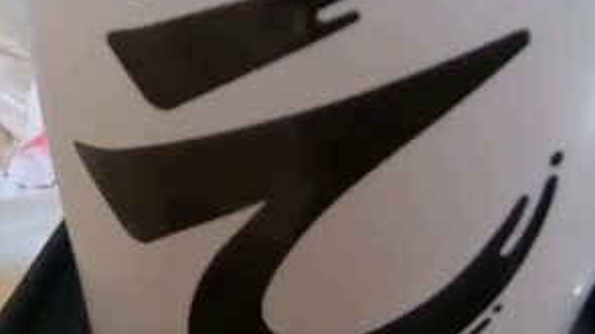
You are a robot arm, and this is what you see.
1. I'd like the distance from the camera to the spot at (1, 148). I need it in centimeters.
It's about 33.2cm away.
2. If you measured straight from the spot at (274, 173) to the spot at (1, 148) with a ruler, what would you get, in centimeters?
About 31.2cm apart.
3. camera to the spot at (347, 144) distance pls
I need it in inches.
Approximately 2.3in.
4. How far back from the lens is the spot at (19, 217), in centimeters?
I'd estimate 23.2cm.
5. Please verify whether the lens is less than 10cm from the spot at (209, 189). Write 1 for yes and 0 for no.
1
